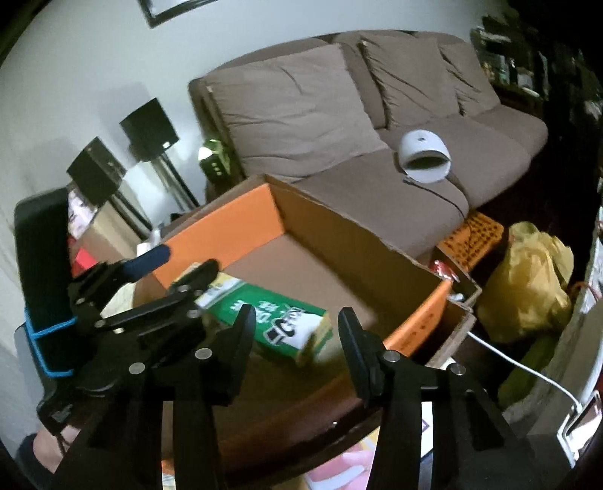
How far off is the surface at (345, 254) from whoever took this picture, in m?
Approximately 0.25 m.
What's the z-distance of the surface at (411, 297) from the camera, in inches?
7 in or so.
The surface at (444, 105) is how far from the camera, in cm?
About 81 cm.
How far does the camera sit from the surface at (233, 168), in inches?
24 in or so.
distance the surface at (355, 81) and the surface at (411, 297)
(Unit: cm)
About 96 cm.
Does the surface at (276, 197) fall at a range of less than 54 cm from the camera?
yes
